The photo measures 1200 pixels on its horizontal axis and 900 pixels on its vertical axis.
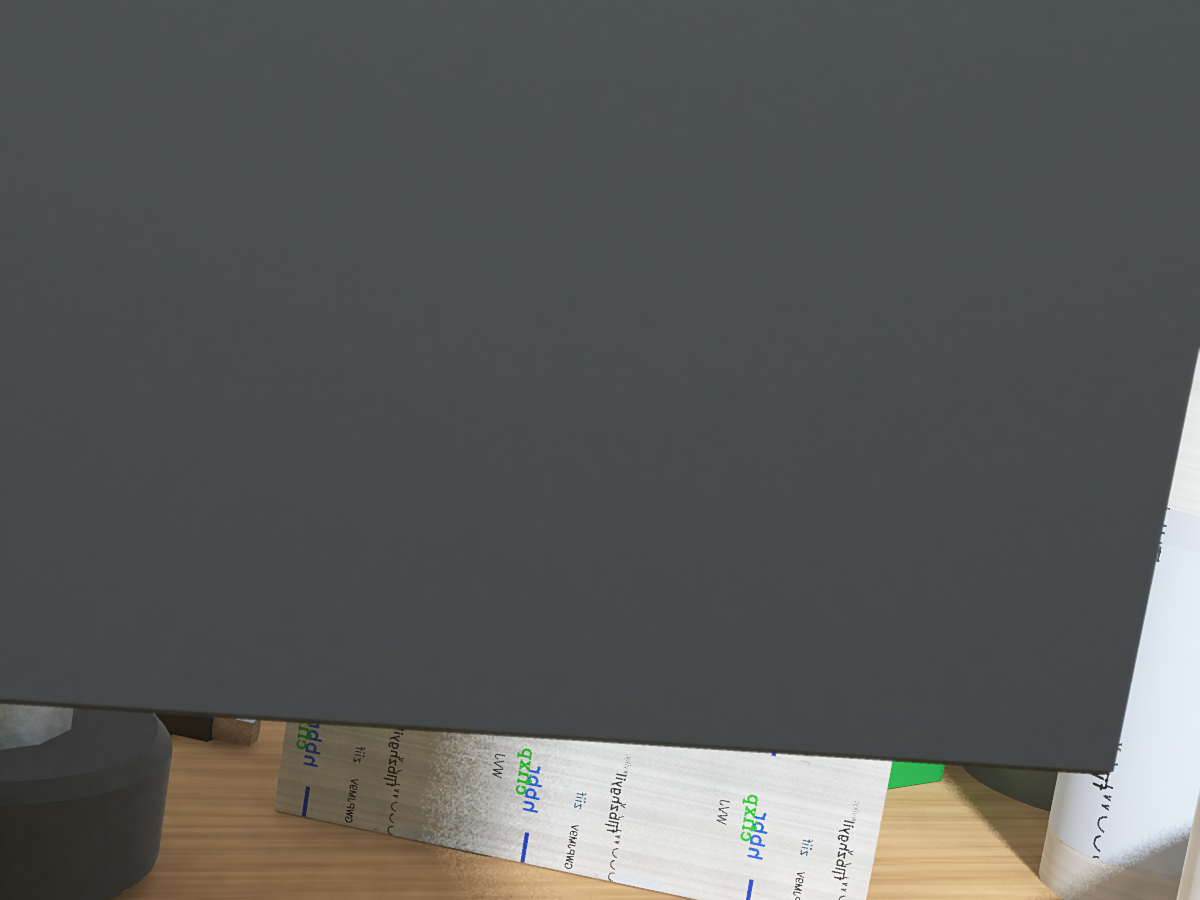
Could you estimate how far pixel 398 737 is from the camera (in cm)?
67.7

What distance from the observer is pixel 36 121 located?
0.328 metres

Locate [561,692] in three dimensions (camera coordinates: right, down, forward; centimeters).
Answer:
(-0.5, 3.4, 36.6)

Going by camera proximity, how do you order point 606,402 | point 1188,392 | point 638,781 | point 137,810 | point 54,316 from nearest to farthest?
1. point 54,316
2. point 606,402
3. point 1188,392
4. point 137,810
5. point 638,781

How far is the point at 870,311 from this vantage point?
14.44 inches

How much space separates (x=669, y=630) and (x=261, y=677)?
59 mm

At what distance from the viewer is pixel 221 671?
13.81 inches

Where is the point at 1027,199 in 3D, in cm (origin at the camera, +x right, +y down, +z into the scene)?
(6.1, -3.6, 37.0)

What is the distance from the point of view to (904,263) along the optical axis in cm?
36.7

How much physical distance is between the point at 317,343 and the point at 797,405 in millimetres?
70

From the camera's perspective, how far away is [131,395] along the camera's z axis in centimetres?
33.9

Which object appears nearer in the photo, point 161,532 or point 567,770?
point 161,532

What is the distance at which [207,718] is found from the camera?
73.2cm

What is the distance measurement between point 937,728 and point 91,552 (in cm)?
12.8

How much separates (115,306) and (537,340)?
0.057 meters

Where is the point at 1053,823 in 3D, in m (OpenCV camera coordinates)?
(0.128, 0.106, 0.730)

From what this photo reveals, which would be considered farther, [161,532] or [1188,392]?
[1188,392]

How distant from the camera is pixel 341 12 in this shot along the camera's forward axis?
336mm

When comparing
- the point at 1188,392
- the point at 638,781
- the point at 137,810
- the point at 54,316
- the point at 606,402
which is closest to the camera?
the point at 54,316

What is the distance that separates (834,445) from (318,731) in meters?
0.338

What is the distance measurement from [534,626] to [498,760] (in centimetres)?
31.7

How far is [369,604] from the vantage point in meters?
0.355

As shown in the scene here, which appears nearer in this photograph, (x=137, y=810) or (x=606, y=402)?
(x=606, y=402)
